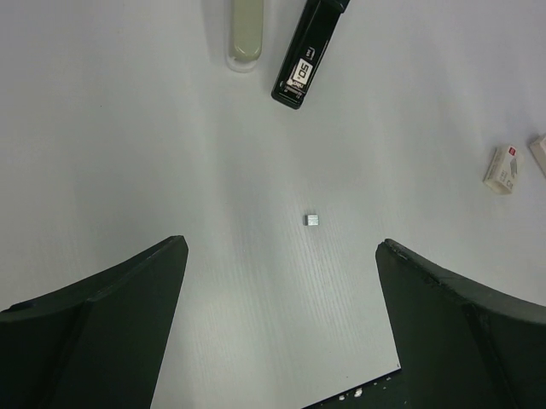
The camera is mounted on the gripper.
Prompt: Depth to the point at (171, 241), please. Answer in cm.
Response: 13.7 cm

Prompt: Depth to the point at (89, 61), please. Answer in cm.
Response: 28.8 cm

Prompt: Depth to the point at (235, 395), please. Answer in cm.
Response: 29.8 cm

Prompt: Depth to the point at (196, 84), please. Answer in cm.
Response: 31.2 cm

Prompt: Depth to the point at (91, 43), please. Answer in cm.
Response: 29.0 cm

Prompt: Depth to the point at (520, 90), please. Answer in cm.
Response: 43.0 cm

